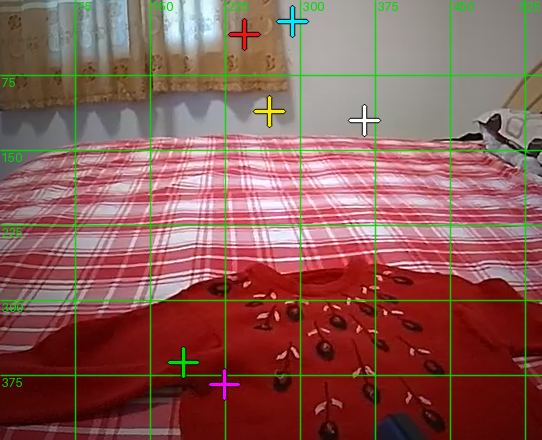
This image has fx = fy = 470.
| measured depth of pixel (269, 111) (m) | 2.4 |
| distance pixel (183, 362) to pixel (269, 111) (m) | 2.1 |
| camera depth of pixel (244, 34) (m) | 2.2 |
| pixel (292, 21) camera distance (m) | 2.2 |
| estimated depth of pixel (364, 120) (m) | 2.4 |
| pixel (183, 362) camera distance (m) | 0.4 |
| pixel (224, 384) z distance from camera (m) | 0.4 |
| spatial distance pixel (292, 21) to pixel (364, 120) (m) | 0.6 |
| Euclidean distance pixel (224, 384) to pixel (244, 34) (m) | 2.1 |
